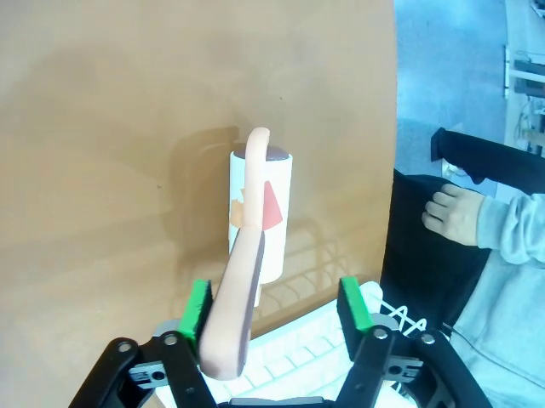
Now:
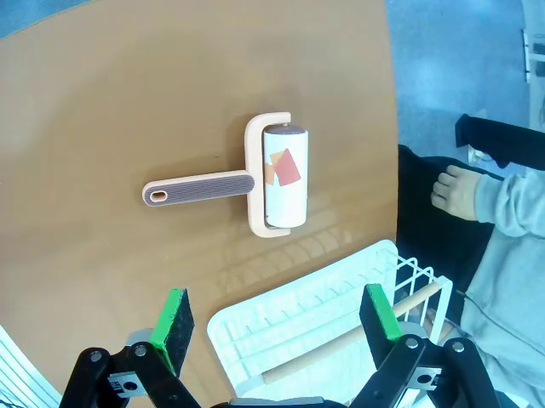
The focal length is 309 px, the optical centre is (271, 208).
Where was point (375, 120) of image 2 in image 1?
[371, 140]
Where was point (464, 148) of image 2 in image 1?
[438, 162]
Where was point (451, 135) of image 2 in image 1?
[427, 149]
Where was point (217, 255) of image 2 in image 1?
[163, 311]
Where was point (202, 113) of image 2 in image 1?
[140, 125]
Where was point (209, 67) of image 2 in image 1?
[154, 59]
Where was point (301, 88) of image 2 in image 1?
[281, 95]
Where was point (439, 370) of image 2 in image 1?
on the gripper
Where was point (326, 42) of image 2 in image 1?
[318, 35]
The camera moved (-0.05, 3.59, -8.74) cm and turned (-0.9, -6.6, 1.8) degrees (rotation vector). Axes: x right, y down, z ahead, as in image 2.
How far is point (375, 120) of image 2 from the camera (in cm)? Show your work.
In image 1: (371, 140)
Lens distortion: too large to triangulate
Depth by eye ≈ 37.7 cm
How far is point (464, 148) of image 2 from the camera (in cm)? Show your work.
In image 1: (438, 162)
Lens distortion: too large to triangulate
Depth by eye ≈ 165.1 cm
